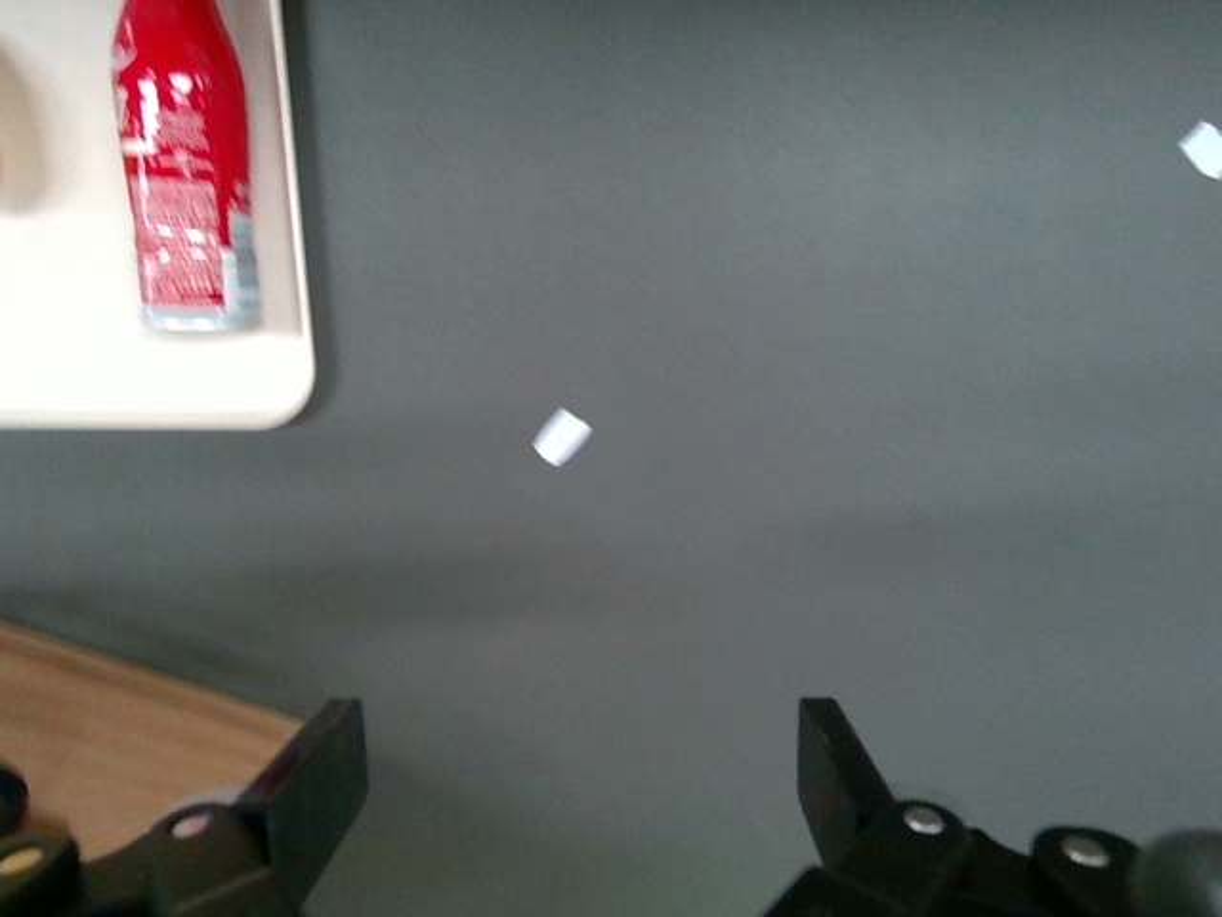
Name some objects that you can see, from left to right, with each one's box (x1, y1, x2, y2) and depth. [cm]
- white tray: [0, 0, 315, 428]; 38.2 cm
- brown wooden board: [0, 623, 300, 860]; 37.2 cm
- red bottle: [113, 0, 260, 331]; 31.2 cm
- white paper piece: [533, 407, 592, 466]; 40.8 cm

